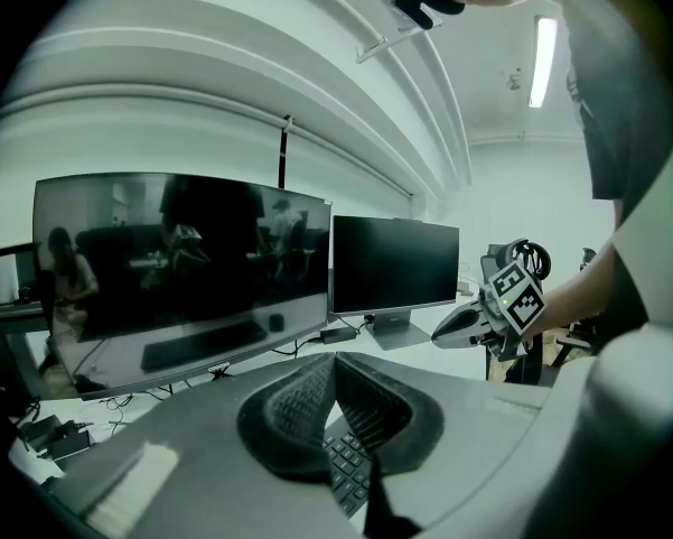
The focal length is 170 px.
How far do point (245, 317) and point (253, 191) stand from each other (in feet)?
0.835

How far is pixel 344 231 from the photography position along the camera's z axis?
513 millimetres

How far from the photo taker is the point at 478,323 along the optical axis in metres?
0.226

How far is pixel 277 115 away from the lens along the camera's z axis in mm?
671

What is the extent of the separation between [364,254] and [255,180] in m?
0.612

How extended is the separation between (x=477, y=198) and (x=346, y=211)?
2521mm

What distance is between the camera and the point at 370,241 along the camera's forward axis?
21.01 inches

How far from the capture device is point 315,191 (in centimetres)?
94.2

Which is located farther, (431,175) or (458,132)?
(431,175)

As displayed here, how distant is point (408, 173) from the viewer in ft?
4.652

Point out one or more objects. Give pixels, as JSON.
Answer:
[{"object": "keyboard", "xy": [346, 467]}]

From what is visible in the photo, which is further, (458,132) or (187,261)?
(458,132)

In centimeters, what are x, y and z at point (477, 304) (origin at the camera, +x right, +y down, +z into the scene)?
(26.4, 6.5, 26.0)

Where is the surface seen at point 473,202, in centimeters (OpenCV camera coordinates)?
(221.3, -109.0, 219.6)

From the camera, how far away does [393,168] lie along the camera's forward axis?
1.319m

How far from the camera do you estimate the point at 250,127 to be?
2.020ft

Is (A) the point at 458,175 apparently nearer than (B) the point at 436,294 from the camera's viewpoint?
No

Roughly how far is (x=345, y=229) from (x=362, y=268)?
0.135 metres
